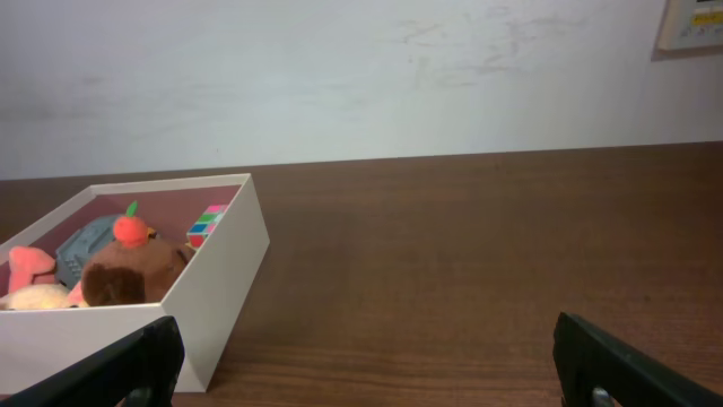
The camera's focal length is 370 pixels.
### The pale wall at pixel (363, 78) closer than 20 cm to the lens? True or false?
False

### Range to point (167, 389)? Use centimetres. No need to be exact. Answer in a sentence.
From where the picture was taken, point (167, 389) is about 9 cm away.

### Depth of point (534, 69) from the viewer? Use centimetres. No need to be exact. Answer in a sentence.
The distance between the lens and point (534, 69) is 53 cm.

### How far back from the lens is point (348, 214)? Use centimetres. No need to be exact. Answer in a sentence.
In this image, the depth of point (348, 214) is roughly 48 cm.

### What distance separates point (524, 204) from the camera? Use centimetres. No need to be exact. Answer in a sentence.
Point (524, 204) has a depth from the camera of 46 cm.

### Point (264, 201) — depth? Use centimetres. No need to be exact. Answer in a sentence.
Measured from the camera, point (264, 201) is 53 cm away.

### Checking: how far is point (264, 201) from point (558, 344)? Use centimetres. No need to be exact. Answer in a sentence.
The real-world distance between point (264, 201) and point (558, 344) is approximately 48 cm.

